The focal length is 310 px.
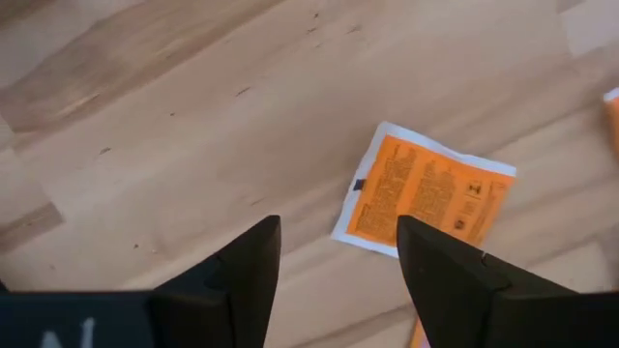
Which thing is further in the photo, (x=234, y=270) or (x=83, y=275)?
(x=83, y=275)

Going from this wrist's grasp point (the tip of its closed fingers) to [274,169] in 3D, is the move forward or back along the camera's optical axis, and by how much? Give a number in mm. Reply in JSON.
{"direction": "forward", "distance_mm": 53}

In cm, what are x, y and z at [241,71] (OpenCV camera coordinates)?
(-3.5, -5.2, 15.3)

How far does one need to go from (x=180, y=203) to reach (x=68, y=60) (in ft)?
0.289

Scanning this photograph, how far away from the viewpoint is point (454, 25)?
0.485ft

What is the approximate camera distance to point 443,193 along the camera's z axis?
0.521 feet

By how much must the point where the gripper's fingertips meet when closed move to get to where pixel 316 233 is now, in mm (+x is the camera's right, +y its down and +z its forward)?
(-8, 11, 60)

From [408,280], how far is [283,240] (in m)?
0.088

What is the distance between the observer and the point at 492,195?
15.9 cm

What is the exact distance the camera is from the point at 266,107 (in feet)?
0.512

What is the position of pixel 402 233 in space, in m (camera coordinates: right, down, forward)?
(0.029, 0.018, 0.098)

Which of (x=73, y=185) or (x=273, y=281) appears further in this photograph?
(x=73, y=185)

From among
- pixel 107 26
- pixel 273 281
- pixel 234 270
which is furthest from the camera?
pixel 107 26

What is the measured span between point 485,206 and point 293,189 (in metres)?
0.099

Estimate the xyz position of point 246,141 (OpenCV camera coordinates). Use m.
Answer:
(-0.034, -0.018, 0.160)

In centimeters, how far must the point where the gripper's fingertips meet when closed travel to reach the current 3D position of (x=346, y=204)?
5.5

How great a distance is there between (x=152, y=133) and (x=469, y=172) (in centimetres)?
16.2

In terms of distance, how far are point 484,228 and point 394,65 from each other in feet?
0.315

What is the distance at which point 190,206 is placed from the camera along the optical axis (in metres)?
0.167

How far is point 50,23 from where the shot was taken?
0.487 ft

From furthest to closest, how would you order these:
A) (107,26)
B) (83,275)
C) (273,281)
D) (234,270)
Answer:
(83,275)
(107,26)
(273,281)
(234,270)

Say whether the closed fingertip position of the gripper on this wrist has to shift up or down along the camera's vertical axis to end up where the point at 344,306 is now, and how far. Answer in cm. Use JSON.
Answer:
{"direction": "down", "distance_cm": 5.5}

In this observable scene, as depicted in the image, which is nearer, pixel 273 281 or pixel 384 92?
pixel 273 281

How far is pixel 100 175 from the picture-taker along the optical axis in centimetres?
16.4

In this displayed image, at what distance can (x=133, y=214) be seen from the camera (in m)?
0.168

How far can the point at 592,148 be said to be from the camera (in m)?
0.159

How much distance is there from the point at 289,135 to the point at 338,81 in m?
0.036
